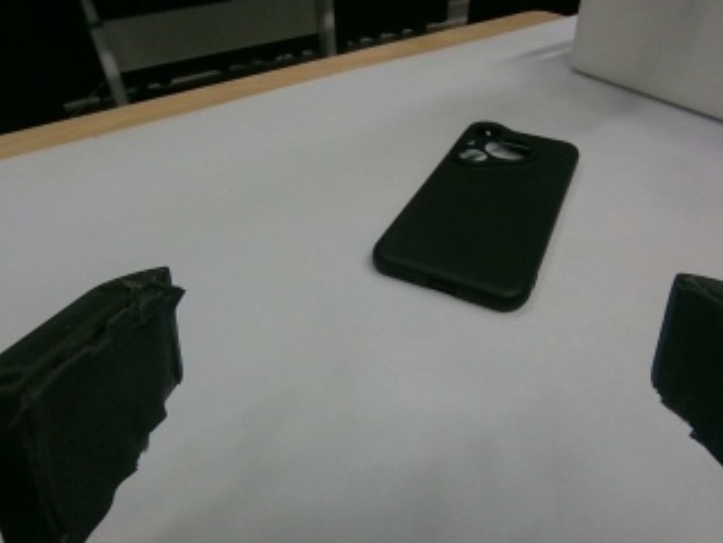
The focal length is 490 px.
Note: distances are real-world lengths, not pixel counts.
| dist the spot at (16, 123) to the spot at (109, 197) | 1615 millimeters. |
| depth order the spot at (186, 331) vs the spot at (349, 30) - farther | The spot at (349, 30). |
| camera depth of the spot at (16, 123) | 1550 millimeters. |
